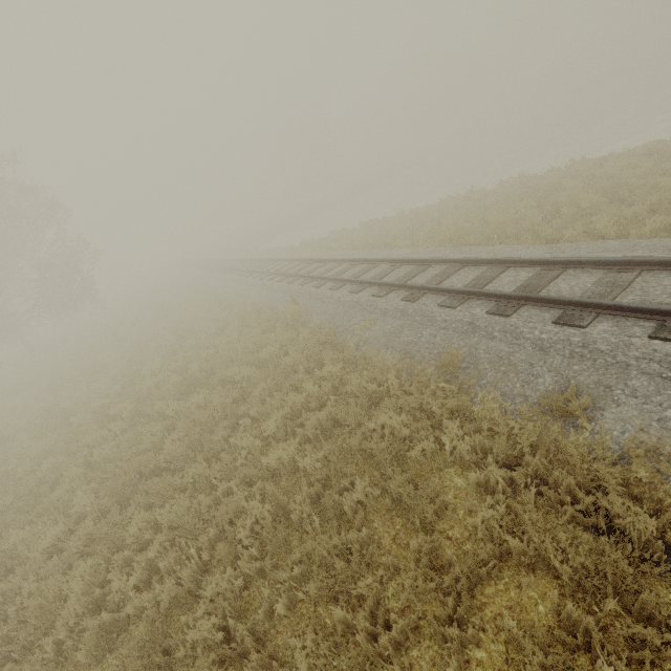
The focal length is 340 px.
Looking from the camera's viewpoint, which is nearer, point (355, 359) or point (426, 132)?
point (355, 359)

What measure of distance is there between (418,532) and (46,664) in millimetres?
5001

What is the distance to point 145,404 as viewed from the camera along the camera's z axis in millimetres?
9406

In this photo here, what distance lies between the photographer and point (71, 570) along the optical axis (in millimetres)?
5184

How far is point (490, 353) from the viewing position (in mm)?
5711

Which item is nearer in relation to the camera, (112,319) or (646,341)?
(646,341)

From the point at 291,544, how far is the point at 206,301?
17.1m

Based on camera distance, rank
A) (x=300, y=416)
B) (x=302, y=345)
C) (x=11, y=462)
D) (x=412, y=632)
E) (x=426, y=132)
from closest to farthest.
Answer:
1. (x=412, y=632)
2. (x=300, y=416)
3. (x=302, y=345)
4. (x=11, y=462)
5. (x=426, y=132)

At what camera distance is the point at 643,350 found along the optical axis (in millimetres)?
4406

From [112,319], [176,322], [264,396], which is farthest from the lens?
[112,319]

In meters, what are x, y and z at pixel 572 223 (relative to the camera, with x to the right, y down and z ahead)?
(6.77, -3.18, 9.56)

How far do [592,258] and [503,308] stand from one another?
197cm

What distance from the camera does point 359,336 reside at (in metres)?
8.20

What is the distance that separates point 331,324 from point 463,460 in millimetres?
5513

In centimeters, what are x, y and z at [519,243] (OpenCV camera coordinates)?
(561, -280, 1023)

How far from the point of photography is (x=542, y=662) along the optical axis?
262cm

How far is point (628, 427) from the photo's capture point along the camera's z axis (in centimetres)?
381

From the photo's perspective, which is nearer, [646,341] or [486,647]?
[486,647]

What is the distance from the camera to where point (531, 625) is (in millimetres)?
3033

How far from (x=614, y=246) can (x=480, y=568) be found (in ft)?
23.9
